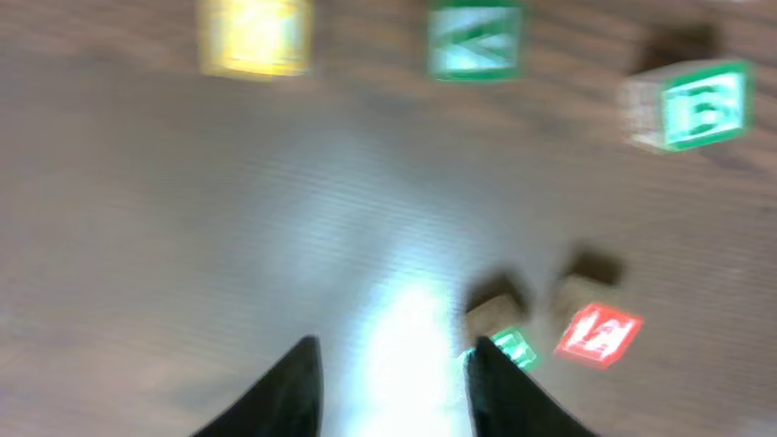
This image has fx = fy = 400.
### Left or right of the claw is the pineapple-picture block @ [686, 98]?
right

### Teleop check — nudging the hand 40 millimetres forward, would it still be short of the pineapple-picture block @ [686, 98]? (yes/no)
yes

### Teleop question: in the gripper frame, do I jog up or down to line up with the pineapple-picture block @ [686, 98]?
up

